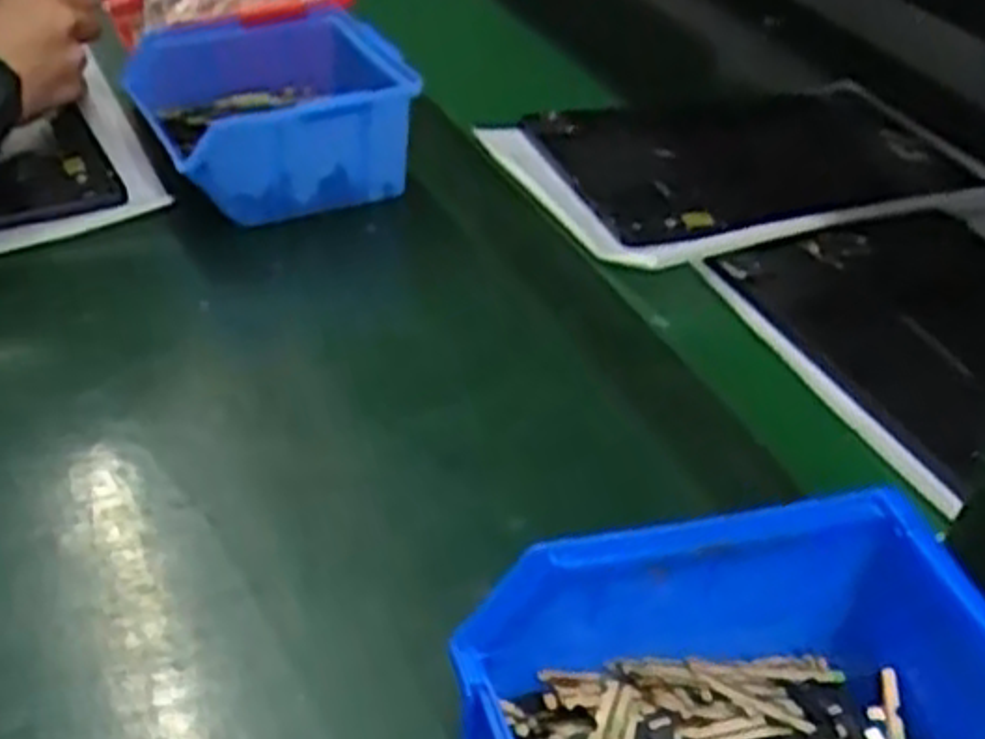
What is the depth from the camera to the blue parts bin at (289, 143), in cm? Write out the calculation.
Edges: (121, 83), (422, 83)
Physical size parallel to the image plane ≈ 16.6 cm
Size in the image = 422 - 121 = 301 px
Focal length ≈ 1160 px
Distance = focal length · physical size / size in the image = 1160 · 16.6 / 301 = 64.0 cm
